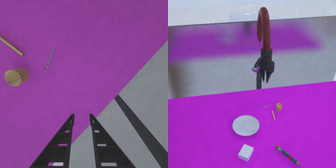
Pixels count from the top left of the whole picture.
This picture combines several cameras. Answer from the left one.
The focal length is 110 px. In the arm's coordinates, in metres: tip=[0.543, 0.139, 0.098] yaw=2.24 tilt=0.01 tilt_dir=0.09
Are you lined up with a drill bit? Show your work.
Drill bit: at (49, 60)
Where the gripper would land: (82, 88)
Gap right in the image ≈ -0.069 m
Gap up in the image ≈ 0.065 m
Image right, in the arm's axes = (cos(yaw), sin(yaw)) = (cos(2.24), sin(2.24)) = (-0.620, 0.784)
Image up, in the arm's axes = (-sin(yaw), cos(yaw)) = (-0.784, -0.620)
Move = gap right × image right + gap up × image up = -0.069 × (-0.620, 0.784) + 0.065 × (-0.784, -0.620) = (-0.008, -0.094) m
Goal = tip + move = (0.543, 0.139) + (-0.008, -0.094) = (0.535, 0.045) m
Distance to move = √((-0.008)² + (-0.094)²) = 0.094 m
Lined up (within 0.02 m)? 0.094 ≥ 0.02, so no
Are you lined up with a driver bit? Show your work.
Driver bit: at (8, 43)
Where the gripper would land: (82, 88)
Gap right in the image ≈ -0.148 m
Gap up in the image ≈ 0.099 m
Image right, in the arm's axes = (cos(yaw), sin(yaw)) = (cos(2.24), sin(2.24)) = (-0.620, 0.784)
Image up, in the arm's axes = (-sin(yaw), cos(yaw)) = (-0.784, -0.620)
Move = gap right × image right + gap up × image up = -0.148 × (-0.620, 0.784) + 0.099 × (-0.784, -0.620) = (0.014, -0.177) m
Goal = tip + move = (0.543, 0.139) + (0.014, -0.177) = (0.557, -0.038) m
Distance to move = √(0.014² + (-0.177)²) = 0.178 m
Lined up (within 0.02 m)? 0.178 ≥ 0.02, so no
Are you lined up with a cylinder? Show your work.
Cylinder: at (16, 76)
Where the gripper would land: (82, 88)
Gap right in the image ≈ -0.128 m
Gap up in the image ≈ 0.036 m
Image right, in the arm's axes = (cos(yaw), sin(yaw)) = (cos(2.24), sin(2.24)) = (-0.620, 0.784)
Image up, in the arm's axes = (-sin(yaw), cos(yaw)) = (-0.784, -0.620)
Move = gap right × image right + gap up × image up = -0.128 × (-0.620, 0.784) + 0.036 × (-0.784, -0.620) = (0.051, -0.123) m
Goal = tip + move = (0.543, 0.139) + (0.051, -0.123) = (0.594, 0.016) m
Distance to move = √(0.051² + (-0.123)²) = 0.133 m
Lined up (within 0.02 m)? 0.133 ≥ 0.02, so no
